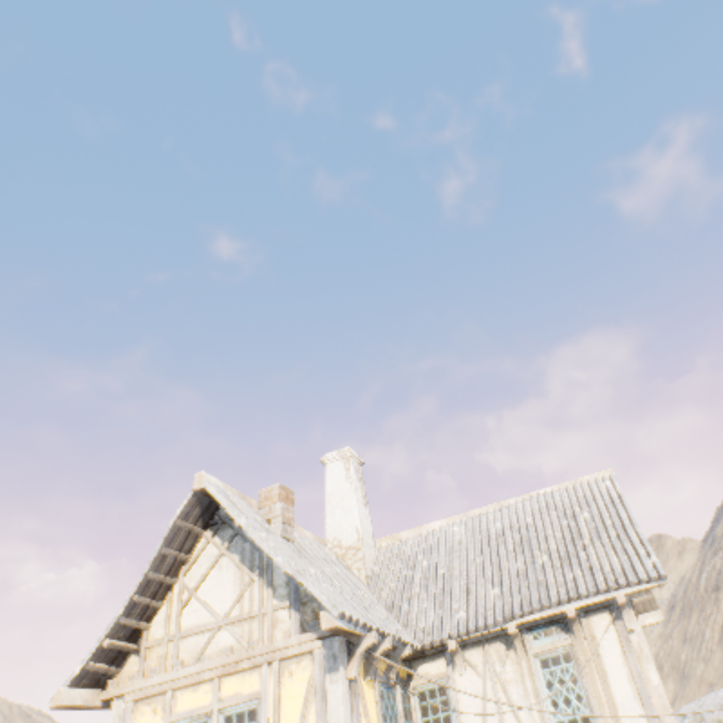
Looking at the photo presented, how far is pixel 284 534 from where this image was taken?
1189 centimetres

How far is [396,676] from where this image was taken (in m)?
11.4

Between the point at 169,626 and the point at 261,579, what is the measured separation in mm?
1822

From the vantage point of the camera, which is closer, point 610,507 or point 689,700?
point 610,507

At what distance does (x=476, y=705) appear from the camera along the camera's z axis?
11222 mm

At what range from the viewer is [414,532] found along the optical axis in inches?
607

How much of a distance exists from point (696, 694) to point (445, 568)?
2481 inches

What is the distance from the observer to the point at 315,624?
391 inches

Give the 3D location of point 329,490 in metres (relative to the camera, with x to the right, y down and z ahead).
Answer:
(-0.68, 3.37, 16.00)

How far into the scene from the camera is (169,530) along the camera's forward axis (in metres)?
11.1

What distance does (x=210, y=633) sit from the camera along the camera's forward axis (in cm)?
1072

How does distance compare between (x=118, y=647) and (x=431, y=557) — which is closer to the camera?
(x=118, y=647)

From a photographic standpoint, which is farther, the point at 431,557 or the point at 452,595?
the point at 431,557

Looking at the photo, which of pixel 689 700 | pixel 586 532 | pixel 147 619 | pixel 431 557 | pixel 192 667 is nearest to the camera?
pixel 192 667

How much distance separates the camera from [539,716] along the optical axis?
35.1ft

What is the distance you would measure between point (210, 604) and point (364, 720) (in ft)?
10.7

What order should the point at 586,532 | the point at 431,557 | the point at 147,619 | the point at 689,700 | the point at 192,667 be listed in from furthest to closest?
the point at 689,700 > the point at 431,557 > the point at 586,532 > the point at 147,619 > the point at 192,667

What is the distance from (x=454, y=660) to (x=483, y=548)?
2557 mm

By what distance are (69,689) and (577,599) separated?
28.6 feet

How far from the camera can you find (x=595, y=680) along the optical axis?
1056 cm

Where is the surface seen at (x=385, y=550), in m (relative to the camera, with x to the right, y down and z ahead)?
(0.77, 4.76, 15.31)

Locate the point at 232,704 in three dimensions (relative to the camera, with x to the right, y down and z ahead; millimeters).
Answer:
(-1894, 5305, 9968)

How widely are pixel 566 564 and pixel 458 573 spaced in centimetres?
250
